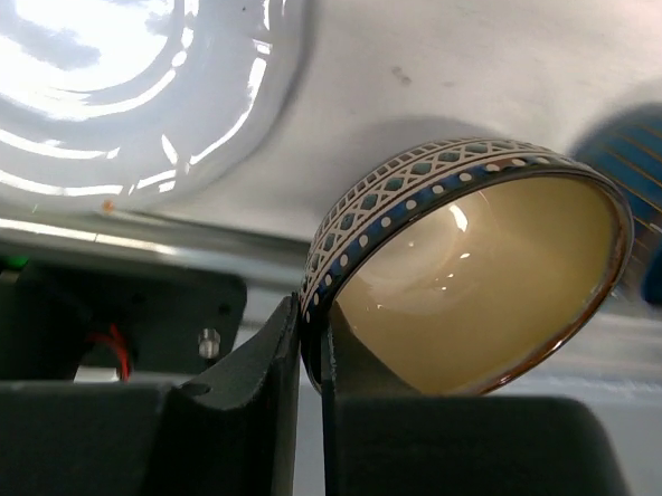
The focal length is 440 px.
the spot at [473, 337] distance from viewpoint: 184 mm.
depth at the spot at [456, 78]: 181 mm.
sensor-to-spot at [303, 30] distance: 160 mm.
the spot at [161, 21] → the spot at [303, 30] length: 49 mm.
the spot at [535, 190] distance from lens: 149 mm.
